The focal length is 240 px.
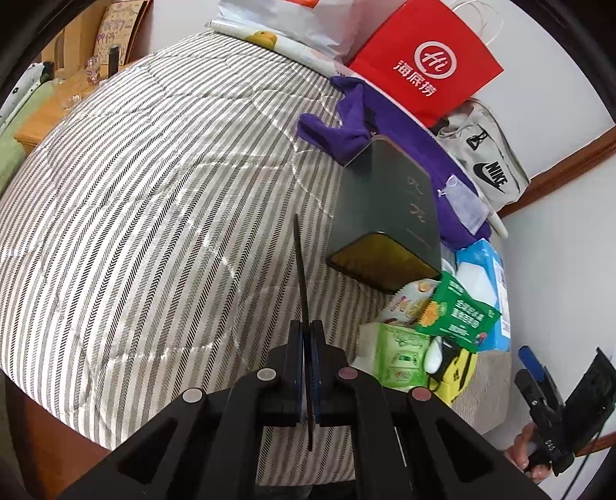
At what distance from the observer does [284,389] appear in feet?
0.235

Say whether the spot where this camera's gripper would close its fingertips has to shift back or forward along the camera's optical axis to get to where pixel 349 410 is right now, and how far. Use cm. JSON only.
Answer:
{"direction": "back", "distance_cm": 6.7}

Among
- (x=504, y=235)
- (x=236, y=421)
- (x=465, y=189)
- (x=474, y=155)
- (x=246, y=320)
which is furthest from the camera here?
(x=504, y=235)

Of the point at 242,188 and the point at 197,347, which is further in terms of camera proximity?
the point at 242,188

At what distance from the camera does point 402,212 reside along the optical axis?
0.152 metres

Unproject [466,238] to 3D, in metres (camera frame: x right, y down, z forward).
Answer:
(0.232, -0.041, 0.281)

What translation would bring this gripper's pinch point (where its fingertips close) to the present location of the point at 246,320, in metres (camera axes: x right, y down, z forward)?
(-0.037, -0.001, 0.014)

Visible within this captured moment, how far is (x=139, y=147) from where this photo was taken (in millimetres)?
136

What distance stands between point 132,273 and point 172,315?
3.7 centimetres

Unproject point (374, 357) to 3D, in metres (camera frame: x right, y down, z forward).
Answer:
(0.050, 0.064, 0.156)

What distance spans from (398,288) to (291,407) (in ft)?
0.509

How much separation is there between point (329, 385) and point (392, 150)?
19.4cm

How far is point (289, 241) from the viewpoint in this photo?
0.580ft

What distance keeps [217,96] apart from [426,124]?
1.459 ft

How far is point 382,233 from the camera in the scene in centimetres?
13.7

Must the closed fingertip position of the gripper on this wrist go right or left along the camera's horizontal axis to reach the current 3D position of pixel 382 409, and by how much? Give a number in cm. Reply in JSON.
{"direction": "right", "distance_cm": 2.3}

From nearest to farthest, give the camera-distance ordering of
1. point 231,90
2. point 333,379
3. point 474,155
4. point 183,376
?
point 333,379, point 183,376, point 231,90, point 474,155

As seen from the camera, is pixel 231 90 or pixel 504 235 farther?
pixel 504 235

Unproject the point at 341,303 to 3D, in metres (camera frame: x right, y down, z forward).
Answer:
(0.028, 0.028, 0.183)

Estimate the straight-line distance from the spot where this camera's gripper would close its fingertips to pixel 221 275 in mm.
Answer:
63

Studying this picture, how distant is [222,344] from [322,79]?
403mm

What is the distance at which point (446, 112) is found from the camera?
362 mm

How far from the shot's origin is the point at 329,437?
0.144 meters

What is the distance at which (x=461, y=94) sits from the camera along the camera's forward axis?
0.304 meters

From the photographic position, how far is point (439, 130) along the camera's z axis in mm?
435

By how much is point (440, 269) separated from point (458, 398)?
21.9 cm
